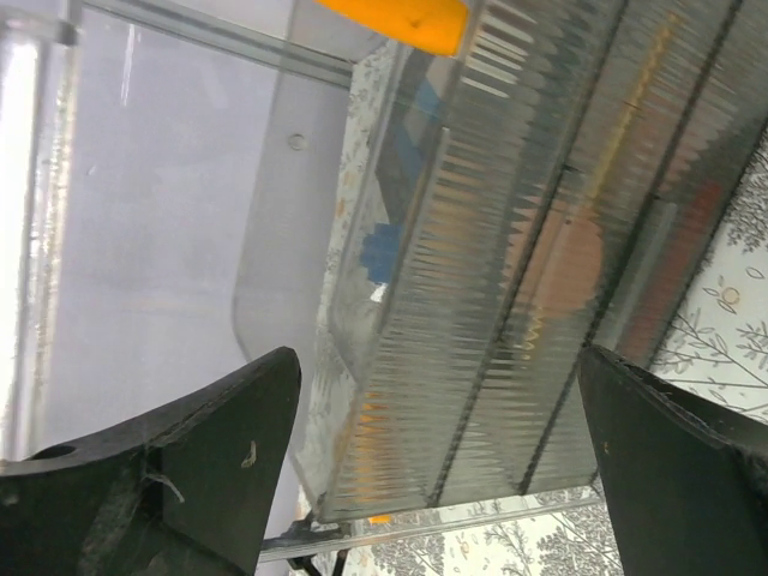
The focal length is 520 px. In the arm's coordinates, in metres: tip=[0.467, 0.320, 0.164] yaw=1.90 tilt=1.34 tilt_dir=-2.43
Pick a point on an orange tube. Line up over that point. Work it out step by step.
Orange tube: pixel (424, 23)
Where the gripper would land: (734, 380)
Error right in the image ≈ -0.001 m
Error up in the image ≈ 0.114 m
Image right, in the arm's axes = (cos(yaw), sin(yaw)) = (cos(1.90), sin(1.90)) = (-0.323, 0.946)
Image up, in the arm's axes = (-sin(yaw), cos(yaw)) = (-0.946, -0.323)
Move = error right · image right + error up · image up = -0.001 · (-0.323, 0.946) + 0.114 · (-0.946, -0.323) = (-0.108, -0.038) m
New position = tip + move = (0.467, 0.320) + (-0.108, -0.038) = (0.359, 0.282) m
Distance to move = √((-0.108)² + (-0.038)²) = 0.114 m
Lined up to begin with (within 0.02 m)? 0.114 ≥ 0.02, so no
